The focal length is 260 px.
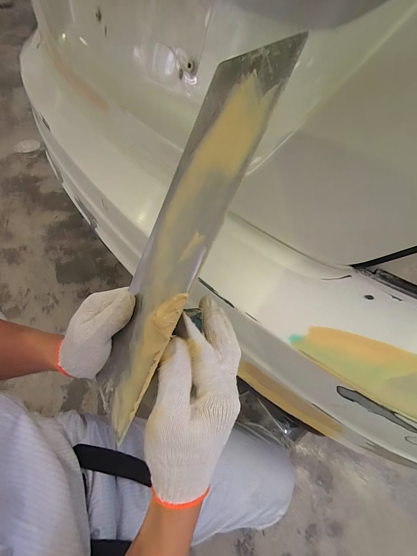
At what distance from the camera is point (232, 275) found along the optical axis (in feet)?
1.13

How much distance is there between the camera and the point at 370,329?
28.4 cm

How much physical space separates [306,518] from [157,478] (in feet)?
2.39

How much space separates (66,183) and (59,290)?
50.7 cm

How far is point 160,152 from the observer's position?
41.3cm

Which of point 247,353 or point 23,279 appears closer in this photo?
point 247,353

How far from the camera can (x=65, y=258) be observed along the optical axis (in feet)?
3.55

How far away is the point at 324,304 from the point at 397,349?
8.5 centimetres

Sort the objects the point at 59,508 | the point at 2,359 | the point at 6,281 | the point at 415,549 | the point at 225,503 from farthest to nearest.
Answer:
1. the point at 6,281
2. the point at 415,549
3. the point at 225,503
4. the point at 2,359
5. the point at 59,508

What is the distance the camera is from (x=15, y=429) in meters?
0.27

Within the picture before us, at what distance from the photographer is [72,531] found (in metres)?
0.28

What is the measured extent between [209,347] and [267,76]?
0.687 ft

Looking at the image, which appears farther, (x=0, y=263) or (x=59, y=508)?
(x=0, y=263)

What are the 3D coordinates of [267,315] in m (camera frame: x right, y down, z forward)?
(0.074, 0.047, 0.323)

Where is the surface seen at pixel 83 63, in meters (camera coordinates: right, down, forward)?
(-0.243, -0.416, 0.513)

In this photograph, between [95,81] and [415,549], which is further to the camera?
[415,549]

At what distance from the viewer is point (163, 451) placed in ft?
0.64

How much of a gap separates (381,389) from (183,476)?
0.739ft

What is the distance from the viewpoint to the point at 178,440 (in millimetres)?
192

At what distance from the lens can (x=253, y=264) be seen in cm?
33.4

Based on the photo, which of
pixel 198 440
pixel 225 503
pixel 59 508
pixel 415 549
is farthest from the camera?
pixel 415 549

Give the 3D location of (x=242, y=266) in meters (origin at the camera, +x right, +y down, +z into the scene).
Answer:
(0.044, -0.014, 0.340)

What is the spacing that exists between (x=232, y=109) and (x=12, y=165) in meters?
1.69
